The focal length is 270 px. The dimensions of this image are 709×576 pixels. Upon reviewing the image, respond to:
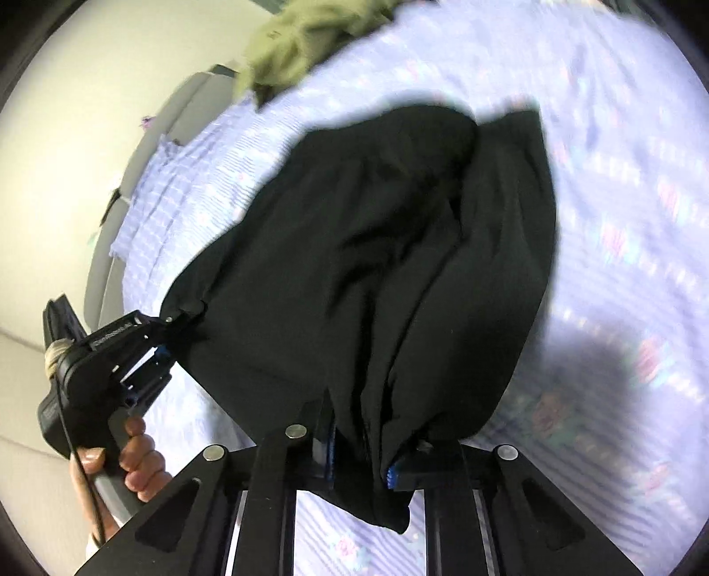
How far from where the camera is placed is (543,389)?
0.304 ft

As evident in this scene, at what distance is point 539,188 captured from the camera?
112 millimetres

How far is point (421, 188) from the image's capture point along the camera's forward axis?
144 mm

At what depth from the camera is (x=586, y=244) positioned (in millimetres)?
94

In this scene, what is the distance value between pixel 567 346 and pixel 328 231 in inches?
6.00

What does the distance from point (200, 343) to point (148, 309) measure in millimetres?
718

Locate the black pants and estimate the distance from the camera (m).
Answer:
(377, 247), 0.148 m

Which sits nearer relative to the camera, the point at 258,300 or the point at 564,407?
the point at 564,407

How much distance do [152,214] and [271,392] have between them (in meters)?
1.236

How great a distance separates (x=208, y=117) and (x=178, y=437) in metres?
1.500

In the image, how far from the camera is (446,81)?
0.581 ft

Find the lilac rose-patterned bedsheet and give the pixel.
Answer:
(621,177)

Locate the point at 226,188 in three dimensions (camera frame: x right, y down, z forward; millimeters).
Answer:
(-242, -215, 426)

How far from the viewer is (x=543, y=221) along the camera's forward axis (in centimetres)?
10.7

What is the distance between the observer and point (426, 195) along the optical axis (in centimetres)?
14.4

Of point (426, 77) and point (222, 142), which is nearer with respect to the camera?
point (426, 77)

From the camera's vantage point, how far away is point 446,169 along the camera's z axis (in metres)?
0.141

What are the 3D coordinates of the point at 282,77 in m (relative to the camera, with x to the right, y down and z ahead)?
(-0.179, -0.543, 0.461)
